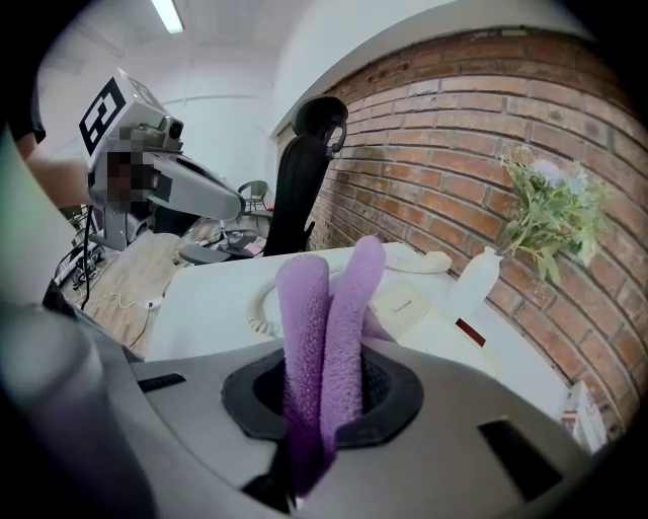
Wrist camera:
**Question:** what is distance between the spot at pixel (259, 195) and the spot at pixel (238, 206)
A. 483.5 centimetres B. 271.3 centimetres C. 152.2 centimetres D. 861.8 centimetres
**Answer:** B

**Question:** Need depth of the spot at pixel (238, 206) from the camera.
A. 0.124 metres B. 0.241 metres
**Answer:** A

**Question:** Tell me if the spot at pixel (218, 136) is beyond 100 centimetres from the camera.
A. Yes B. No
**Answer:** A

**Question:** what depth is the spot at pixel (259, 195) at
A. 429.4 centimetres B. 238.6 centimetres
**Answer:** B

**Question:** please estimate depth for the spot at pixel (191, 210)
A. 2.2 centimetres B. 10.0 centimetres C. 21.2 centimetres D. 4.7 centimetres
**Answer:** B

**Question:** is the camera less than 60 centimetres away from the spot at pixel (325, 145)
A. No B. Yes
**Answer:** B

